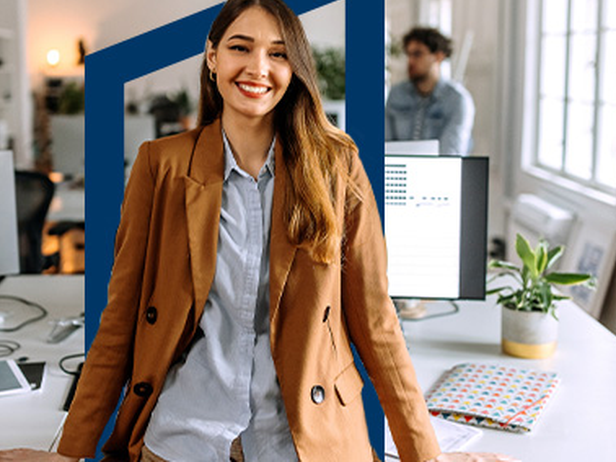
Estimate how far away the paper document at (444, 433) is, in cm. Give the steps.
Opposite edges: (384, 442), (482, 431)
Actual size ≈ 20.9 cm
Apparent size = √((482 − 384)² + (442 − 431)²) = 99 px
Focal length ≈ 820 px
Depth = focal length × actual size ÷ apparent size = 820 × 20.9 ÷ 99 = 173.1 cm
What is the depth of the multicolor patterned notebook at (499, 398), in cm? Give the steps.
Opposite edges: (432, 386), (547, 404)
Actual size ≈ 26.8 cm
Apparent size = √((547 − 432)² + (404 − 386)²) = 116 px
Depth = focal length × actual size ÷ apparent size = 820 × 26.8 ÷ 116 = 189.4 cm
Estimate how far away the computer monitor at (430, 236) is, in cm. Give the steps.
Opposite edges: (436, 155), (436, 300)
Actual size ≈ 39.5 cm
Apparent size = 300 − 155 = 145 px
Depth = focal length × actual size ÷ apparent size = 820 × 39.5 ÷ 145 = 223.4 cm
